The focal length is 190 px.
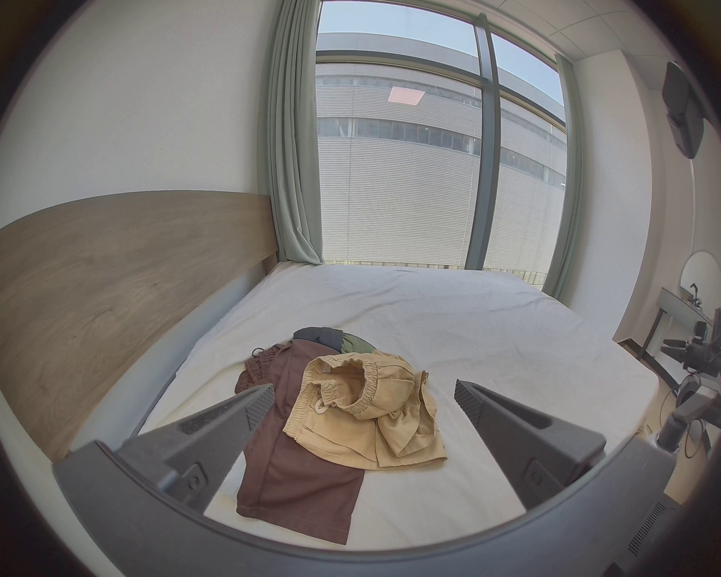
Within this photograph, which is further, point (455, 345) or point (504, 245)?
point (504, 245)

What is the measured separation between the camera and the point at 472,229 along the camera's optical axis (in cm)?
149.2

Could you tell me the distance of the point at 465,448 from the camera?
0.972ft

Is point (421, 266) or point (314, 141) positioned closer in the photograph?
point (314, 141)

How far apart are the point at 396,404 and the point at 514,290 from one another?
1.27m

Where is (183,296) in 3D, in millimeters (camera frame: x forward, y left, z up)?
(476, 554, -23)

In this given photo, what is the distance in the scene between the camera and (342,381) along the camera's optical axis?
1.276ft

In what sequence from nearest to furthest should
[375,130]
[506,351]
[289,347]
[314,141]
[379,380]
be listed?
1. [379,380]
2. [289,347]
3. [506,351]
4. [314,141]
5. [375,130]

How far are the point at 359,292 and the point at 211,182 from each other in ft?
2.79

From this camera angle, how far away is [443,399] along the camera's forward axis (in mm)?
416

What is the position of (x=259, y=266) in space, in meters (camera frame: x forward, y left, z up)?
(1.100, 0.617, 0.138)

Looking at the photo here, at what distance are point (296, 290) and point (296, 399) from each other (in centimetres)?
63.4

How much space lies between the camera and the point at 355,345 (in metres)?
0.54

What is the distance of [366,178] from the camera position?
1.28m

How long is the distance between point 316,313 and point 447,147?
154.1 cm

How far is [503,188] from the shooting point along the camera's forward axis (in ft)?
4.11

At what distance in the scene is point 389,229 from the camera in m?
1.45

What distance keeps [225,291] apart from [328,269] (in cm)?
65.2

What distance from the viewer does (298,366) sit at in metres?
0.43

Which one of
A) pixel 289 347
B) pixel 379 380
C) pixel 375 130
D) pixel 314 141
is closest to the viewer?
pixel 379 380

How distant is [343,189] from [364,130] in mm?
467

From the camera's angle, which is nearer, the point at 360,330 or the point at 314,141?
the point at 360,330

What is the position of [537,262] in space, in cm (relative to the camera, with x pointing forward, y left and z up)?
(150.1, -175.5, 26.6)
